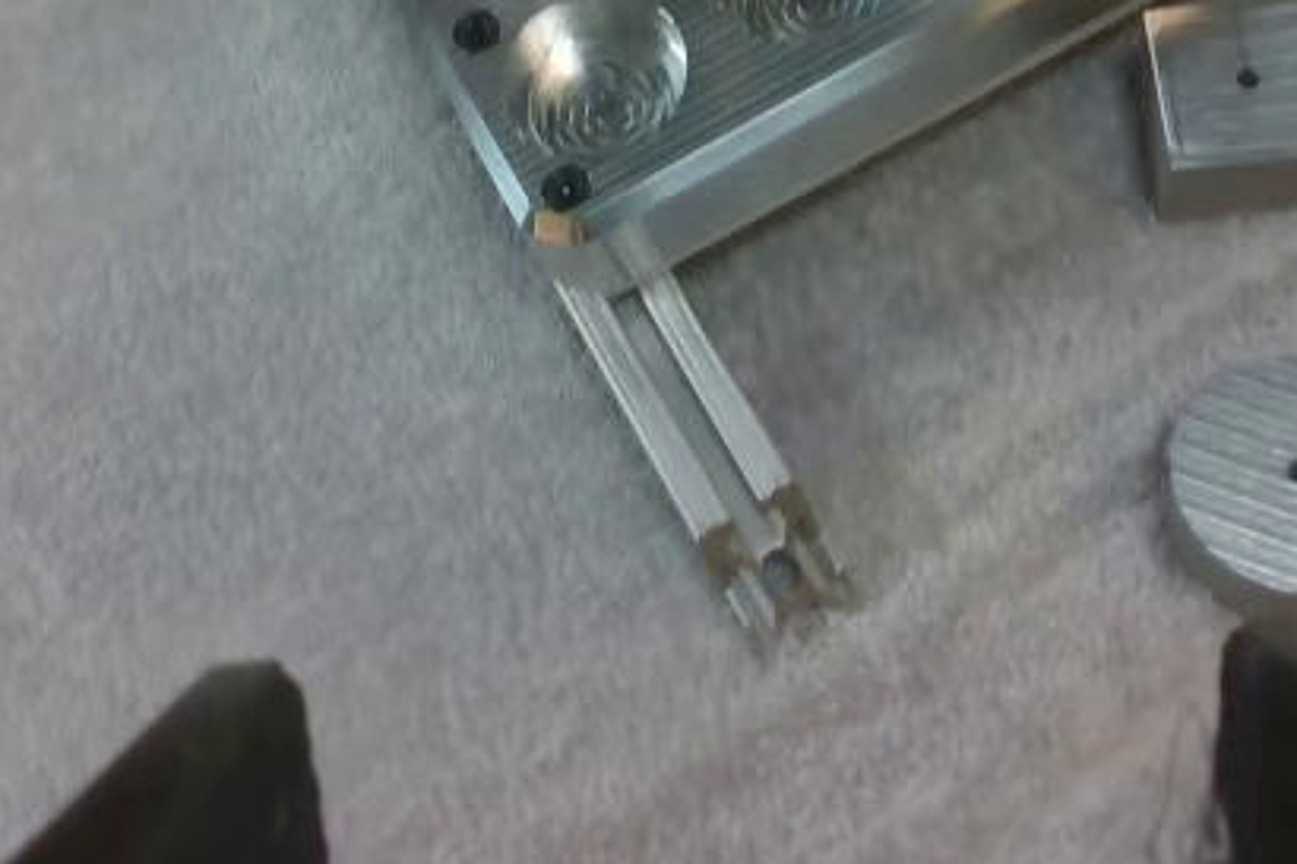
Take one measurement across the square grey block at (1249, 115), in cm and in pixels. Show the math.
Physical size: about 4.4 cm
Endpoints: (1241, 10), (1257, 209)
Apparent size = sqrt((1257 - 1241)^2 + (209 - 10)^2) = 200 px
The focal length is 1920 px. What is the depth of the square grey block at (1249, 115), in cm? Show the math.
Distance = focal length * physical size / apparent size = 1920 * 4.4 / 200 = 42.2 cm
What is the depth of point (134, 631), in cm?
44.0
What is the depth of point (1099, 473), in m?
0.417
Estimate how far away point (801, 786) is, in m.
0.400
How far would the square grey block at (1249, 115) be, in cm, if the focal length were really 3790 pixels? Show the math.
Distance = focal length * physical size / apparent size = 3790 * 4.4 / 200 = 83.4 cm
